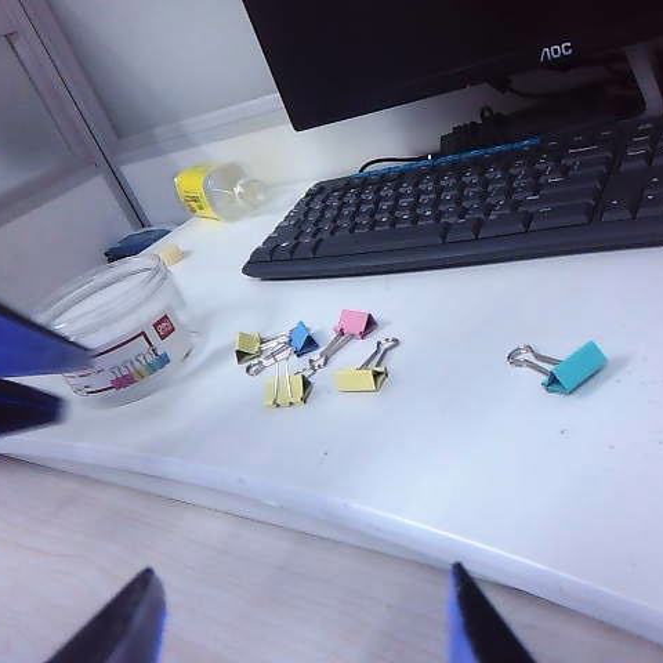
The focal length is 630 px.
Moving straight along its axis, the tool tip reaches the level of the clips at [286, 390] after 22.6 centimeters.
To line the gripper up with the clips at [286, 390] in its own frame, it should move 4.3 centimeters to the left and 13.6 centimeters down.
